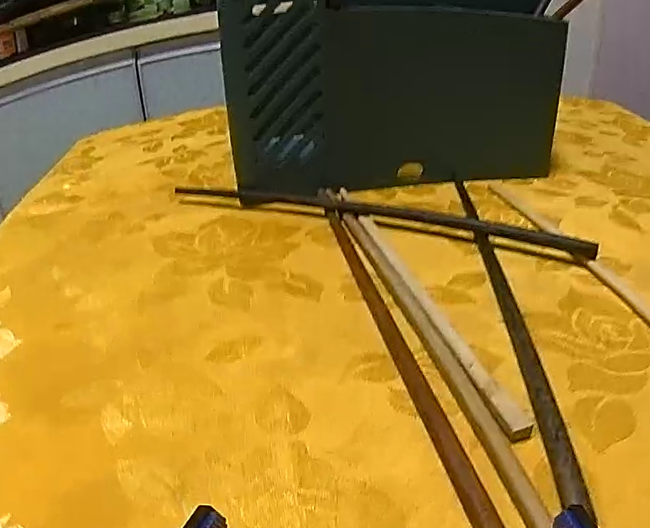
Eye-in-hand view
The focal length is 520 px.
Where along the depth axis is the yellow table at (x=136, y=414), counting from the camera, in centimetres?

Somewhere near 16.6 cm.

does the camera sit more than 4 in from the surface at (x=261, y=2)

yes

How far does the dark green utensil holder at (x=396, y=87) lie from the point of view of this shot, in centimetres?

It's 28.6 cm away.

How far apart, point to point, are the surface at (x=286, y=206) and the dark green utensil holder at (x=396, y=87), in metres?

The distance is about 0.094 m.

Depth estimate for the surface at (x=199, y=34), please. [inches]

Looks like 35.1 in.

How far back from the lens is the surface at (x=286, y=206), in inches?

11.9 in, roughly.

